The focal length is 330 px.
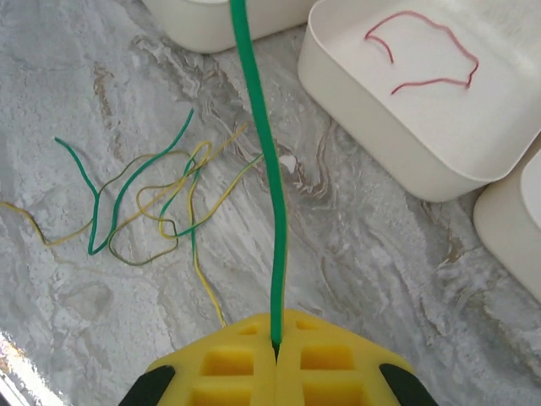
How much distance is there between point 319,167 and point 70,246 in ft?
0.803

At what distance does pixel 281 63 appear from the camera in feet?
1.315

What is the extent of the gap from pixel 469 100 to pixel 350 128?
20.8 cm

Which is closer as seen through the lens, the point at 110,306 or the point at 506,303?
the point at 110,306

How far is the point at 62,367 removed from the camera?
24.0 centimetres

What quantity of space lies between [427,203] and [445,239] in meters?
0.043

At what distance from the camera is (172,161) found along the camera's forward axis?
0.322 metres

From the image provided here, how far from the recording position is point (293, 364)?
0.214 feet

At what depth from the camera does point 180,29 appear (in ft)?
1.117

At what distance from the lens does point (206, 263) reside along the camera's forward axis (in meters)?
0.291

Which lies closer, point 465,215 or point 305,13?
point 465,215

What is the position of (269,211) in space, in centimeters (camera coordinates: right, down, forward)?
(-0.2, 0.8, 32.2)

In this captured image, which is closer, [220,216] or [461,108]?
[220,216]

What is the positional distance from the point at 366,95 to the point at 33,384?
35.6 cm

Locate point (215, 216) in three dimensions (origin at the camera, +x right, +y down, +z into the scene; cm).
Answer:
(-5.3, 1.2, 30.9)

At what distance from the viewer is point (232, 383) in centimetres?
5.9

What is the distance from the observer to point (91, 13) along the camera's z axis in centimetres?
37.1
